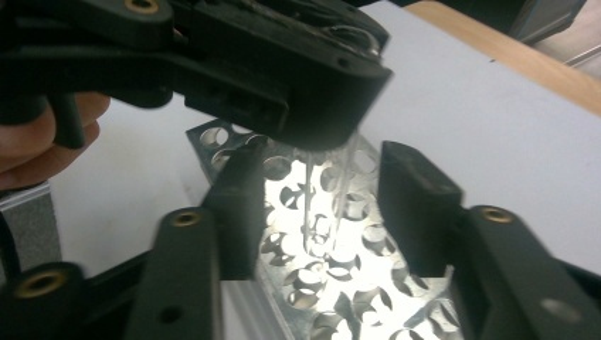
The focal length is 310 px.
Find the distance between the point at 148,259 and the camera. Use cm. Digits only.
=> 6.1
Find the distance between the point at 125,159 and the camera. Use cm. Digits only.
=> 29.0
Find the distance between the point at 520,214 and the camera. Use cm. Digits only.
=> 24.9
